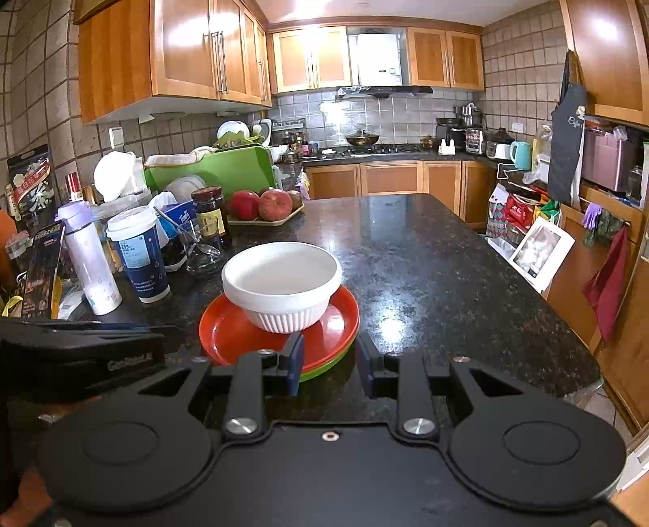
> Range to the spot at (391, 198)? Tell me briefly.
2.8 ft from the camera.
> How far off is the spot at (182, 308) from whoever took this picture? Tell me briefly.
I'd estimate 1.4 ft.
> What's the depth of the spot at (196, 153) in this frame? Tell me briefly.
Around 2.5 ft.
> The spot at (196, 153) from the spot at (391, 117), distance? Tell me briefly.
Close to 9.3 ft.
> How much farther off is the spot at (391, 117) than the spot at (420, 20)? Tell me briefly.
2.7 ft.
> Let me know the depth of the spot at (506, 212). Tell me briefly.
The depth is 7.2 ft.
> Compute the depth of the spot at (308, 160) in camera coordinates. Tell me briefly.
Roughly 8.9 ft.
